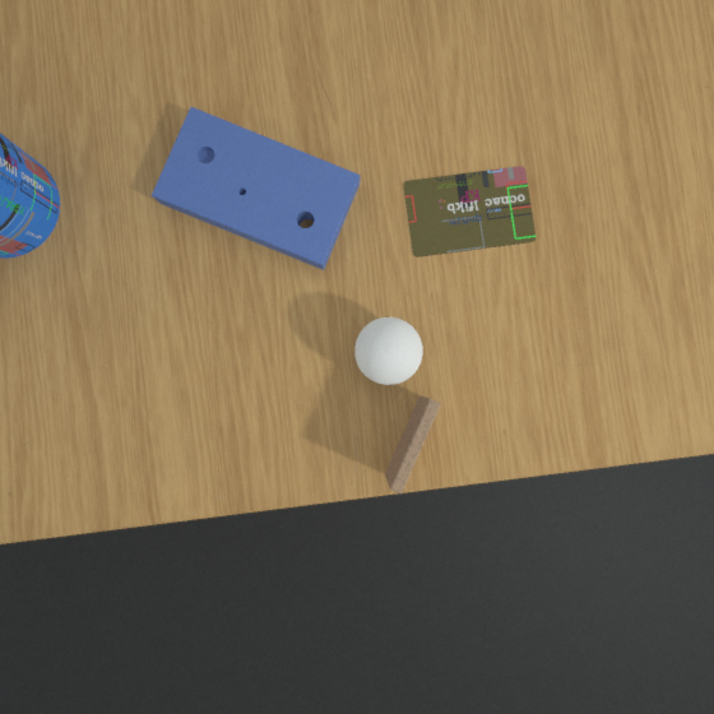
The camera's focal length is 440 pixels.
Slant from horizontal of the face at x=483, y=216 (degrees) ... 0°
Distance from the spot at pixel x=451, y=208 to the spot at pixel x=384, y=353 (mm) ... 122 mm
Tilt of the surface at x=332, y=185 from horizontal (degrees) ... 0°
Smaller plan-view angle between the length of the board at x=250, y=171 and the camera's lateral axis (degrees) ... 22°
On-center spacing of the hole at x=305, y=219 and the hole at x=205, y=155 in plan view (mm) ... 79 mm
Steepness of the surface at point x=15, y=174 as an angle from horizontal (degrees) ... 87°
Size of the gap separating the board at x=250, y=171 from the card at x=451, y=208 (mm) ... 30 mm
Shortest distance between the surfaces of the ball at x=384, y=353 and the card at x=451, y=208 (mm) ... 51 mm
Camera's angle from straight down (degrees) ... 3°
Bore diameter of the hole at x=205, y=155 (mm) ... 12 mm
